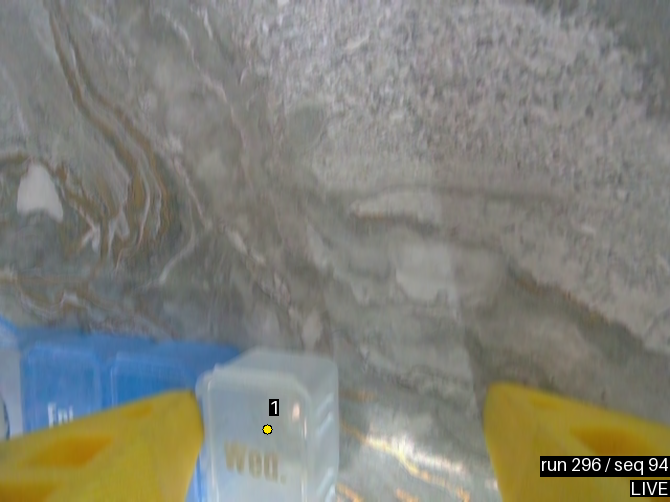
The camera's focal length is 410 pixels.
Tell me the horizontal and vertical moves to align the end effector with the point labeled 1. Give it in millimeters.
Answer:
17 mm to the left and 3 mm down
